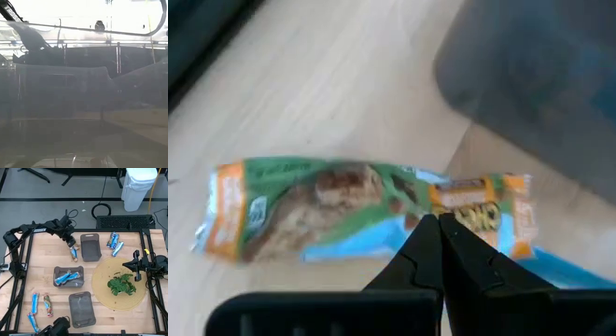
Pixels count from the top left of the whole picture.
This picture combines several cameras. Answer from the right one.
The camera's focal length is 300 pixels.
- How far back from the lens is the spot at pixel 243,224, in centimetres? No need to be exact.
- 11 cm
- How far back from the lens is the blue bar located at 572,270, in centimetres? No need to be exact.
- 15 cm
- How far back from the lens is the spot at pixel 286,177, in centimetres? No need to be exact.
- 12 cm
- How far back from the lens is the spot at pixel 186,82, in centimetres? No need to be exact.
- 13 cm
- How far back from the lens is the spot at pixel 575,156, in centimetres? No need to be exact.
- 16 cm
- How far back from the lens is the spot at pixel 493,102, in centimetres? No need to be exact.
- 15 cm
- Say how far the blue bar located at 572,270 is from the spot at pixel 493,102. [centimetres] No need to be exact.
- 10 cm
